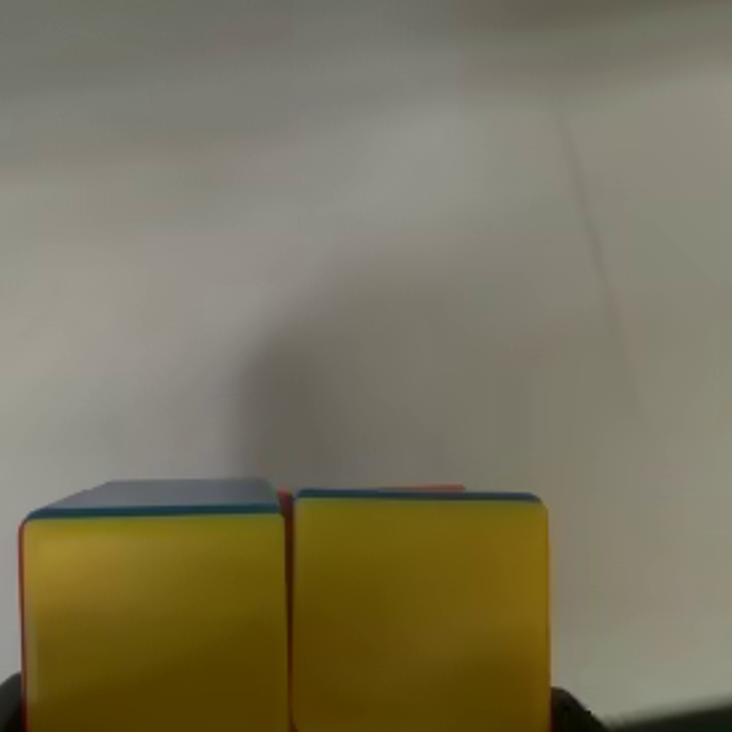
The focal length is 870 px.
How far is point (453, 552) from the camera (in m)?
0.084
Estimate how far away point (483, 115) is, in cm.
21.3
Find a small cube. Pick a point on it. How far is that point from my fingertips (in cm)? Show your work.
Where the fingertips would meet: pixel (290, 699), depth ≈ 9.9 cm
Small cube: pixel (419, 565), depth ≈ 8.4 cm
Ahead = object depth − fingertip depth = 8.4 − 9.9 = -1.5 cm
Right of the fingertips ≈ 1.2 cm
Down from the fingertips ≈ -1.8 cm
Distance = √(ahead² + right² + down²) = √((-1.5)² + 1.2² + (-1.8)²) = 2.6 cm
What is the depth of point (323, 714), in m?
0.083
